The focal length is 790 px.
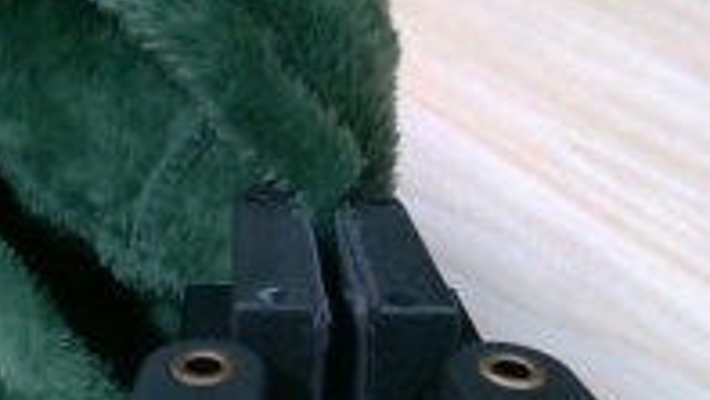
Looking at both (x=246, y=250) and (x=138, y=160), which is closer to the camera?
(x=246, y=250)

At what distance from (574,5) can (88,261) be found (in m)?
0.268

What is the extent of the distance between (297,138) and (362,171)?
0.048 feet

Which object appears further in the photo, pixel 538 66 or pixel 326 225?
pixel 538 66

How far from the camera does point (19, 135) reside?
13.1 centimetres

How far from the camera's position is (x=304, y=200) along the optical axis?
9.9 cm

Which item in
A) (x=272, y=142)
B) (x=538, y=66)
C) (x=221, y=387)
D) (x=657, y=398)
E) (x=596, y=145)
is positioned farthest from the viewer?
(x=538, y=66)

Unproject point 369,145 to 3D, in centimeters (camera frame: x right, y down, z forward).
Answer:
(0.2, -0.8, 11.6)

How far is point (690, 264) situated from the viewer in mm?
255

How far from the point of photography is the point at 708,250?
258 mm

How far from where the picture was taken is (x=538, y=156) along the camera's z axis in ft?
0.933

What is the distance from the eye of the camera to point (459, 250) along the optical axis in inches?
10.14

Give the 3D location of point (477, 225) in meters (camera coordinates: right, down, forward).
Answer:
(0.039, 0.008, 0.264)

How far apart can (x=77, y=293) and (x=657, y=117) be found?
231 mm

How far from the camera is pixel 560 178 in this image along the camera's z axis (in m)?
0.278

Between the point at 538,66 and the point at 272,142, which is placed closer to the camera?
the point at 272,142

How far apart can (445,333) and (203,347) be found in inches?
0.90

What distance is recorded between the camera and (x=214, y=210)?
0.333 feet

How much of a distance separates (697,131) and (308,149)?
0.228 meters

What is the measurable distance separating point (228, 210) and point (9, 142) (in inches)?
2.03

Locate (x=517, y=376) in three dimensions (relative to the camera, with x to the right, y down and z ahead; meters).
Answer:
(0.014, 0.016, 0.073)

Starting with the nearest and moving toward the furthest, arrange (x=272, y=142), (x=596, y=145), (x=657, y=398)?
(x=272, y=142), (x=657, y=398), (x=596, y=145)

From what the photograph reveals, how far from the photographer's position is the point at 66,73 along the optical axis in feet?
0.426
